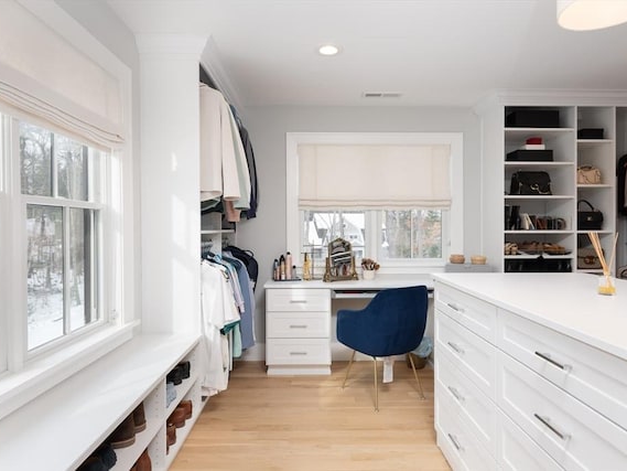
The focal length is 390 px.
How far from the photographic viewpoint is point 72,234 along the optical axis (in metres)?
1.90

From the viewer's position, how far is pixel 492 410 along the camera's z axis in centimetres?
147

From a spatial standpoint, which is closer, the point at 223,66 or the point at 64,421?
the point at 64,421

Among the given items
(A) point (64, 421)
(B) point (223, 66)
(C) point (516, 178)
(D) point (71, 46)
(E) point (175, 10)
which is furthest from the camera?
(C) point (516, 178)

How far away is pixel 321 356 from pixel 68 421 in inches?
83.9

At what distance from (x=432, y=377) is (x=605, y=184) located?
2.31 metres

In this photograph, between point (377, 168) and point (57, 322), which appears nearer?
point (57, 322)

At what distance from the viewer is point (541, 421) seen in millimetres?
1172

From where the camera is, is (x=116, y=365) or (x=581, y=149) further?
(x=581, y=149)

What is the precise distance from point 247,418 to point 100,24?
2.42 meters

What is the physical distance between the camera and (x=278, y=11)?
6.91 ft

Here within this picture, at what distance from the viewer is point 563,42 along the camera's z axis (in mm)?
2438

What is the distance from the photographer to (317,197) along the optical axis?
3736 mm

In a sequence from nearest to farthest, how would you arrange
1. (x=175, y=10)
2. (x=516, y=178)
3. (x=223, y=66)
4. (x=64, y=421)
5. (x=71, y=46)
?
(x=64, y=421), (x=71, y=46), (x=175, y=10), (x=223, y=66), (x=516, y=178)

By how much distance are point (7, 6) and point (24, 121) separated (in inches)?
15.3

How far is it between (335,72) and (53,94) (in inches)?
76.3

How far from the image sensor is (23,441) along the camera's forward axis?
1.23 metres

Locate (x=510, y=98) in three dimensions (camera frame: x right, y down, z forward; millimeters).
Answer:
(1710, -1184, 3314)

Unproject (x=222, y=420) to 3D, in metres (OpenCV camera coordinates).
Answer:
(-0.59, 1.19, 2.48)

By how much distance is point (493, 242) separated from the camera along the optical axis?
3529mm

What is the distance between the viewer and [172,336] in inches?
92.0

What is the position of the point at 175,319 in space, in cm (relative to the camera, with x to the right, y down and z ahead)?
(-86, 52, 241)

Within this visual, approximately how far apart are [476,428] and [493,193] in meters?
2.46
